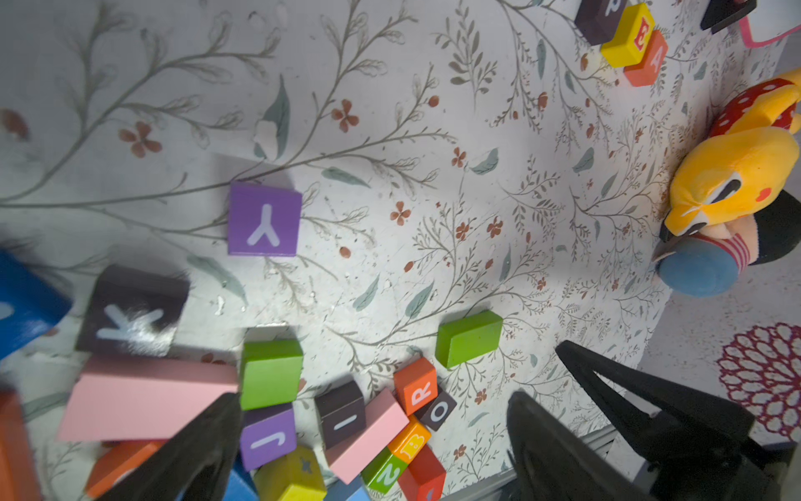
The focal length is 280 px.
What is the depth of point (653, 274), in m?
0.433
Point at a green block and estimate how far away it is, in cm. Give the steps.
Position in the image: (468, 338)
Endpoints: (462, 319), (475, 357)
Span in pixels = √((475 - 462)² + (357 - 319)²) = 40 px
Physical span ≈ 3.3 cm
Distance = focal length × physical span / span in pixels = 280 × 3.3 / 40 = 23.1 cm
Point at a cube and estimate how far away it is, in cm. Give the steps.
Position in the image: (340, 406)
Endpoints: (330, 390), (351, 436)
Span in pixels = √((351 - 330)² + (436 - 390)²) = 51 px
Physical span ≈ 3.3 cm
Distance = focal length × physical span / span in pixels = 280 × 3.3 / 51 = 18.1 cm
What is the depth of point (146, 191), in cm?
11.5
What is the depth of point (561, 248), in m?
0.281
